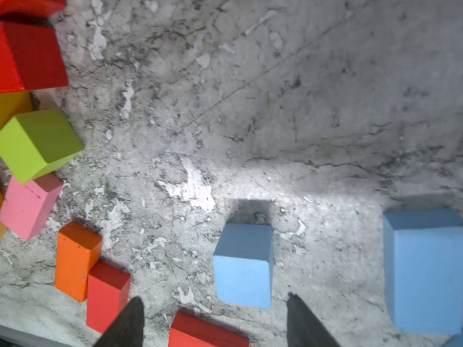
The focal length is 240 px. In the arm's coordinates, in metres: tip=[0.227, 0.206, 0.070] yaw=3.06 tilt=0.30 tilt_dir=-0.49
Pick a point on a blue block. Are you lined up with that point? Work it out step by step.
Blue block: at (242, 259)
Spot straight below the gripper: (234, 258)
Offset right in the picture ≈ 0.004 m
Offset up in the picture ≈ 0.001 m
Picture right, in the arm's axes = (cos(yaw), sin(yaw)) = (cos(3.06), sin(3.06)) = (-0.997, 0.082)
Picture up, in the arm's axes = (-sin(yaw), cos(yaw)) = (-0.082, -0.997)
Move = offset right · picture right + offset up · picture up = 0.004 · (-0.997, 0.082) + 0.001 · (-0.082, -0.997) = (-0.004, -0.001) m
New position = tip + move = (0.227, 0.206) + (-0.004, -0.001) = (0.223, 0.205) m
Length of the move = √((-0.004)² + (-0.001)²) = 0.004 m
Lined up (within 0.02 m)? 0.004 < 0.02, so yes
